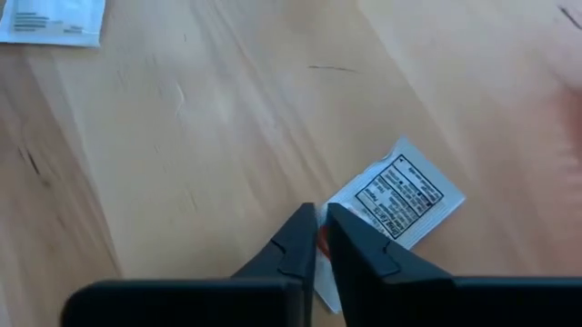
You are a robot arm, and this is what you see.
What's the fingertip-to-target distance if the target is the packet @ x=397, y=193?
The fingertips are 3 centimeters from the packet @ x=397, y=193.

